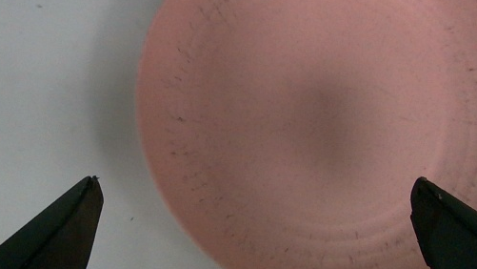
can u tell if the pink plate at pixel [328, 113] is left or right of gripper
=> right
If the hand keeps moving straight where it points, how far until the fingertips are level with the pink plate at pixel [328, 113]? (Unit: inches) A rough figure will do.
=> 5
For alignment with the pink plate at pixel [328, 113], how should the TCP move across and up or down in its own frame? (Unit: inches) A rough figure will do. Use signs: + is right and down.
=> (2, 2)
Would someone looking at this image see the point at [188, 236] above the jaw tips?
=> no
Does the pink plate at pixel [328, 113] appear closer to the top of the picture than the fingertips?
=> yes
